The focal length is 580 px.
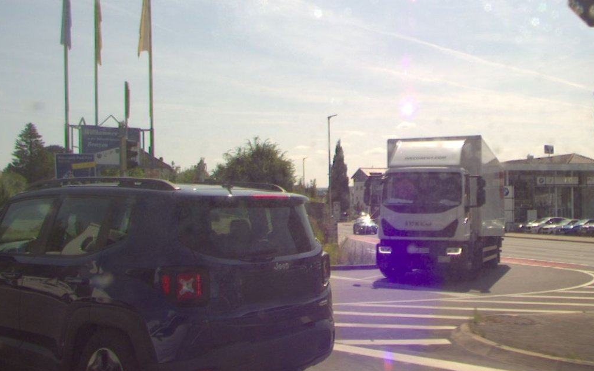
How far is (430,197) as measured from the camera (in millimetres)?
14357

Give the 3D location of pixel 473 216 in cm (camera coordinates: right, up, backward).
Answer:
(452, -76, -1428)

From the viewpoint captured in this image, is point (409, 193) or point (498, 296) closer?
point (498, 296)

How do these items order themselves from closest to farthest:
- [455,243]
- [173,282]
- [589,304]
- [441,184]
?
[173,282]
[589,304]
[455,243]
[441,184]

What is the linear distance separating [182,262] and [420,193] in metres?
11.7

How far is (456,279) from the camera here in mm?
14308

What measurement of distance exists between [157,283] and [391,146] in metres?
12.3

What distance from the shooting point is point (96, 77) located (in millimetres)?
28301

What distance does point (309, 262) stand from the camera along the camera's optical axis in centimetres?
378

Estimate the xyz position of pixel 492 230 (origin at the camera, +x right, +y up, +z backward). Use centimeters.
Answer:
(573, -128, -1628)

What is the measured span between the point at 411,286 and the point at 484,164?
4.28 meters

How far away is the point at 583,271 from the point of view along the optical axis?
656 inches

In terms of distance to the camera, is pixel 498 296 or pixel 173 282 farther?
pixel 498 296

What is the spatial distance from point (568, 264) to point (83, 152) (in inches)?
770

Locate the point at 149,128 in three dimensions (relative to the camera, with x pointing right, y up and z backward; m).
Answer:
(-6.28, 2.36, -26.55)

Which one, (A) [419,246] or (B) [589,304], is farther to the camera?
(A) [419,246]

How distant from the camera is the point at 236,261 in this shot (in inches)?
136

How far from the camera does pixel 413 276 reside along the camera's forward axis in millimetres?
15465

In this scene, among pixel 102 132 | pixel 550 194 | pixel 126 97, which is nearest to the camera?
pixel 126 97

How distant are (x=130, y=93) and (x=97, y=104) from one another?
12161mm

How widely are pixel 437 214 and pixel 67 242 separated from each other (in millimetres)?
9822

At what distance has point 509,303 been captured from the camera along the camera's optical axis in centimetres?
980

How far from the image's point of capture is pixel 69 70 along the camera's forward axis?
25.1 m
